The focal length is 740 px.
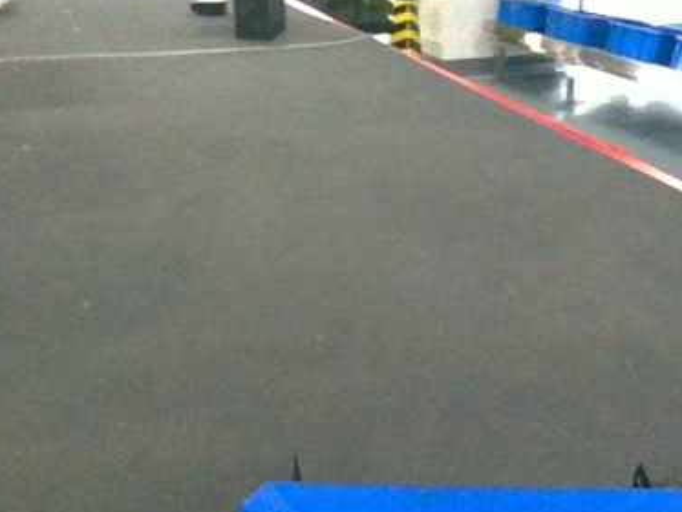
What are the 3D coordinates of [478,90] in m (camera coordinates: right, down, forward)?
(0.216, -0.258, 1.171)

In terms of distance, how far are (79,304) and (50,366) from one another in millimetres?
85

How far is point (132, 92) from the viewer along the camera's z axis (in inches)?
45.68

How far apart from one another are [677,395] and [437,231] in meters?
0.298

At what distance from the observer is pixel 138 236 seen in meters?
0.696

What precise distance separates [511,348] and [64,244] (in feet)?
1.329

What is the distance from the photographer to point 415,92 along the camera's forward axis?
46.63 inches

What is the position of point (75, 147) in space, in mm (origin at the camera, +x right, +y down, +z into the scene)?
(-313, -127, 925)

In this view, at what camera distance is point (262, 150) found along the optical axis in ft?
3.014

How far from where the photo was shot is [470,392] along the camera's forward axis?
18.32 inches

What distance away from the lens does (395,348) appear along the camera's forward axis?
516mm

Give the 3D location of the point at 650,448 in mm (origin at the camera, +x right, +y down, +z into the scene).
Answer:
(182, 114, 414)

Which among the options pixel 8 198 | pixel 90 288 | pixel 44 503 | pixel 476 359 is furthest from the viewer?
pixel 8 198

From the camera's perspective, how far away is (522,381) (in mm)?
476

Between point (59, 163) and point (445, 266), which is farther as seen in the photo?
point (59, 163)

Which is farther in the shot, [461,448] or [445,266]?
[445,266]

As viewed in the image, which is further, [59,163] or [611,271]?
[59,163]

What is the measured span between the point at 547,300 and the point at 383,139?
437 millimetres

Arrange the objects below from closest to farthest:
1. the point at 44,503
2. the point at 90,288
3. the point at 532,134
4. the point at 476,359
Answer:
1. the point at 44,503
2. the point at 476,359
3. the point at 90,288
4. the point at 532,134

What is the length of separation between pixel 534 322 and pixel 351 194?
301 mm

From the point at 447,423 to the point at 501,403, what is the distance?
0.042 m

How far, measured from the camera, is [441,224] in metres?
0.720

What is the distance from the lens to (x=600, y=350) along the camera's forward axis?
0.512 metres
